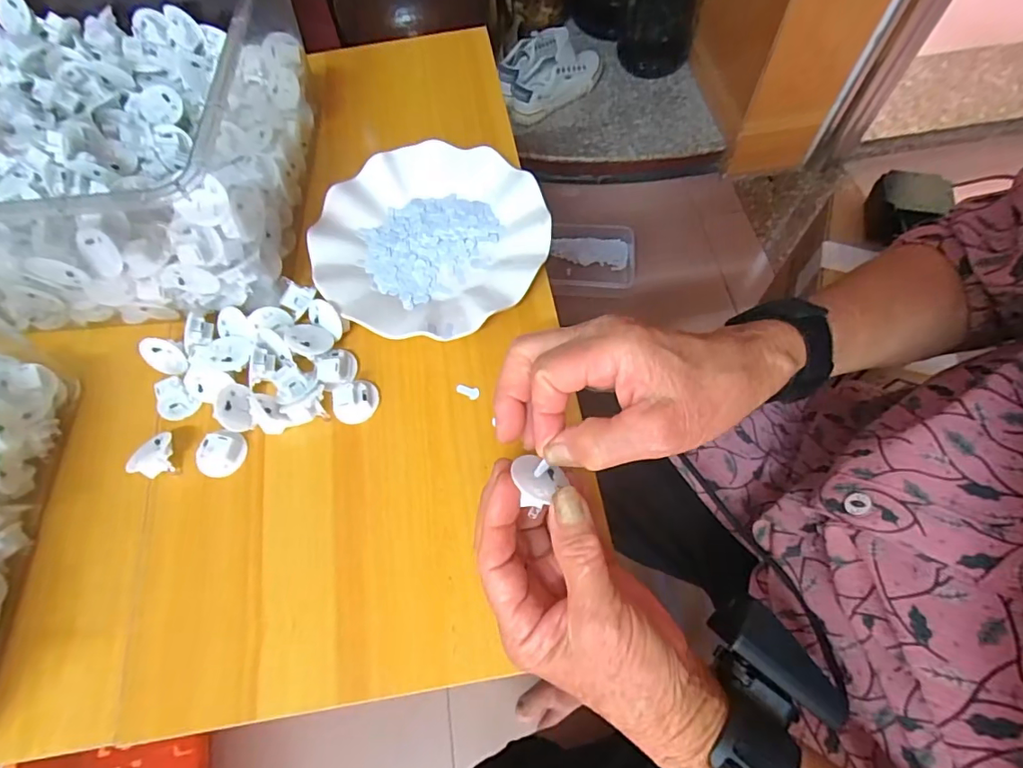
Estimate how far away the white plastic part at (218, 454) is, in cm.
34.6
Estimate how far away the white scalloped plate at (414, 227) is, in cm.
40.3
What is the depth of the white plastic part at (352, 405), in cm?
35.3
